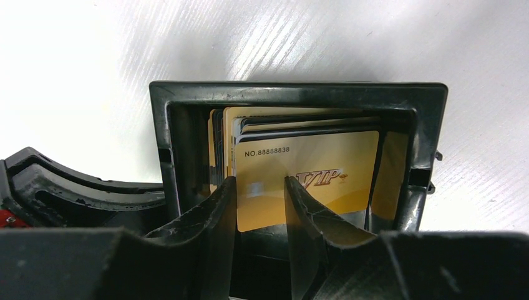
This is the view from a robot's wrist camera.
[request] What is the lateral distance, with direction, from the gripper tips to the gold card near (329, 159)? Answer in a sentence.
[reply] The off-center distance of the gold card near (329, 159) from the gripper centerline is 3.8 cm right.
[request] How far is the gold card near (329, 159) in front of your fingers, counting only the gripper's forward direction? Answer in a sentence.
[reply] The approach-axis offset between the TCP and the gold card near (329, 159) is 0.9 cm.
